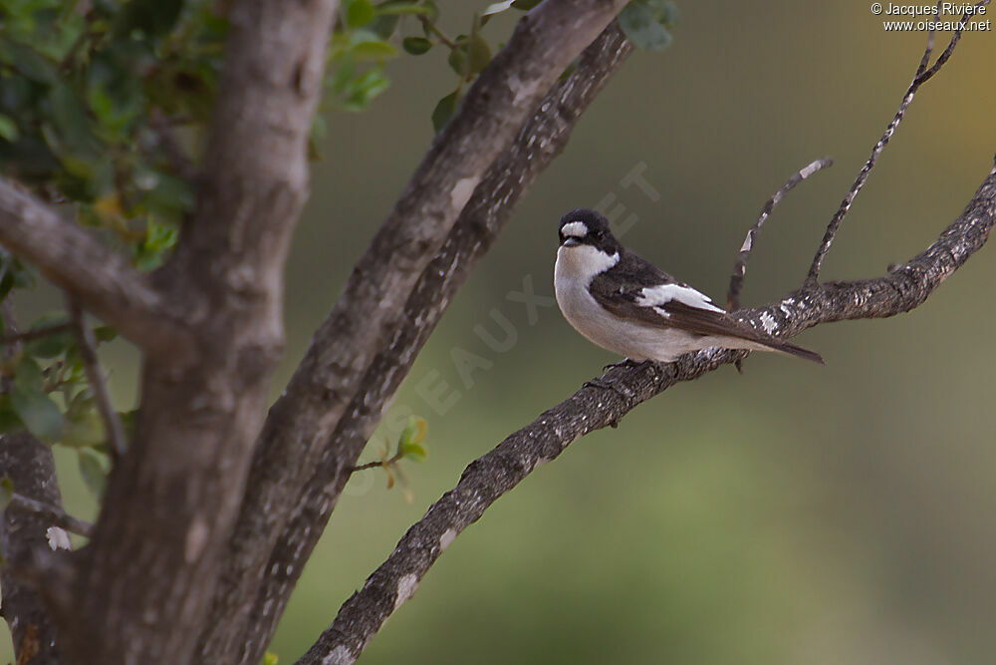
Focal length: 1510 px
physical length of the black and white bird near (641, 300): 14 cm
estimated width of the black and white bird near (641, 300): 5 cm
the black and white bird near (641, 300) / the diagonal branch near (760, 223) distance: 8 cm
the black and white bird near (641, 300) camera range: 74 cm
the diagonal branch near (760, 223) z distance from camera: 68 cm
